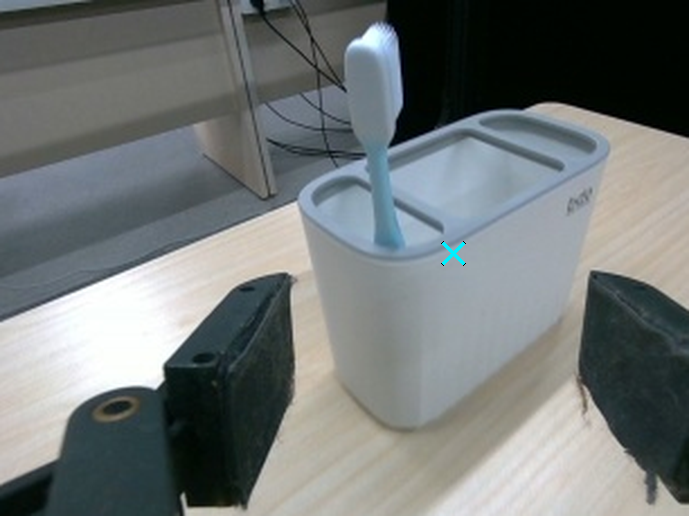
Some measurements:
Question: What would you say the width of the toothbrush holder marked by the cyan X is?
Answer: Approximately 13.9 centimeters

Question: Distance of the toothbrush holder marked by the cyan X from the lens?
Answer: Approximately 18.2 centimeters

